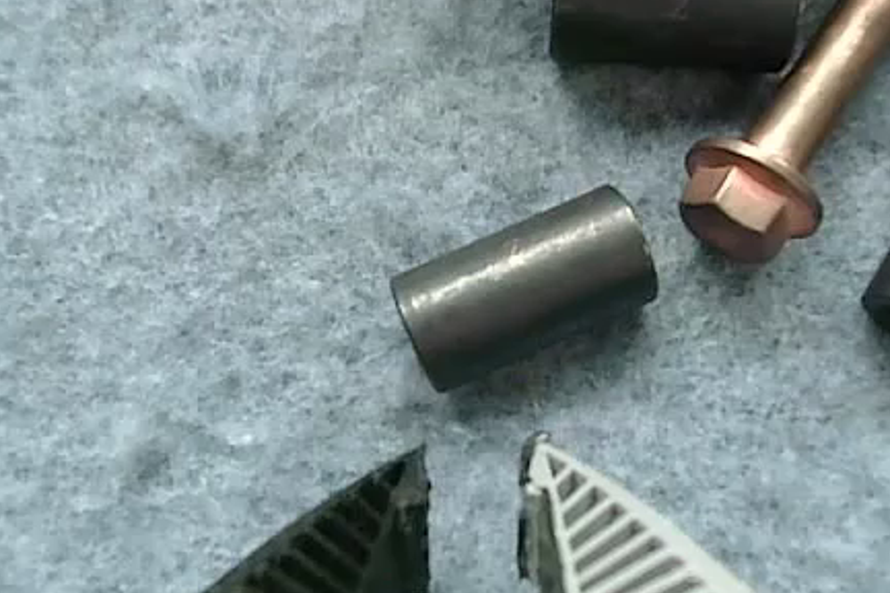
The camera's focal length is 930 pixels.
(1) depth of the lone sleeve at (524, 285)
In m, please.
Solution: Estimated at 0.125 m.
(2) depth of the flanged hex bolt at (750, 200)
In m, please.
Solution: Estimated at 0.124 m.
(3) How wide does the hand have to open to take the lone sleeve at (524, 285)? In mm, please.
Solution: Roughly 17 mm.
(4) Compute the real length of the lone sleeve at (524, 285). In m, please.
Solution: It's 0.034 m long.
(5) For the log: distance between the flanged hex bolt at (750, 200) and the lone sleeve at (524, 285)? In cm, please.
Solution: It's about 3.2 cm.
